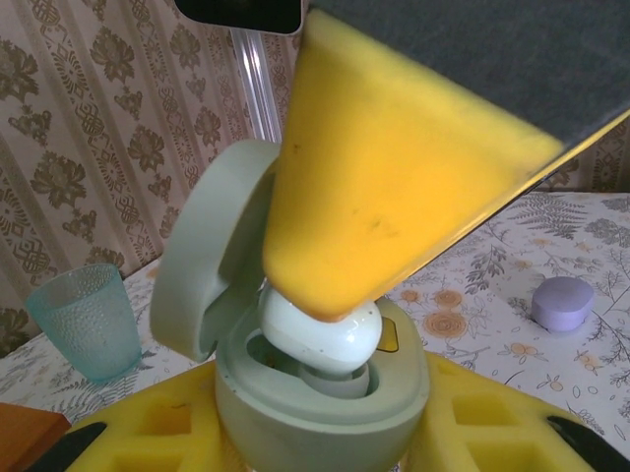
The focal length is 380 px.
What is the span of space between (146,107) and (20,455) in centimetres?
47.7

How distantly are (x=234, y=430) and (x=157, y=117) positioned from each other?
64.0cm

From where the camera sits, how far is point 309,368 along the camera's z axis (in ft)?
0.21

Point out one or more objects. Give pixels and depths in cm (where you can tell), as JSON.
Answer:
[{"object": "closed lilac case", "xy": [563, 301], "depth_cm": 32.5}, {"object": "earbud", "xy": [320, 334], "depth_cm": 6.0}, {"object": "ribbed teal glass tumbler", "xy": [83, 320]}, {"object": "charging case", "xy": [325, 392], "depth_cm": 6.3}]

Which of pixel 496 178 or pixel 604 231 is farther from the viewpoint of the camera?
pixel 604 231

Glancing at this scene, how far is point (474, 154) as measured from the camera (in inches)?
1.66

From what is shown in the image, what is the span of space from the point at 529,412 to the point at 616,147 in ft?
2.19

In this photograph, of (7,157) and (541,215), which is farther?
(541,215)

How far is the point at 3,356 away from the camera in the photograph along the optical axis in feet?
1.47

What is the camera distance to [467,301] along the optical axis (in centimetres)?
38.7

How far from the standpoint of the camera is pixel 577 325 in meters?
0.32

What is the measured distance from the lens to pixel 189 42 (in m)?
0.65

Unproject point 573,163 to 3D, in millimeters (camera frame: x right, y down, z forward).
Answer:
(402, -115, 599)

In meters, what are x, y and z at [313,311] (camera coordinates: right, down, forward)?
(-0.001, 0.011, 0.057)

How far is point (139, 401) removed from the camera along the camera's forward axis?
0.07m

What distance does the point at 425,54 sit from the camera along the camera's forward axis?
1.71 inches

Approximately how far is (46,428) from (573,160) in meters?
0.74

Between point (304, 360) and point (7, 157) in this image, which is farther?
point (7, 157)
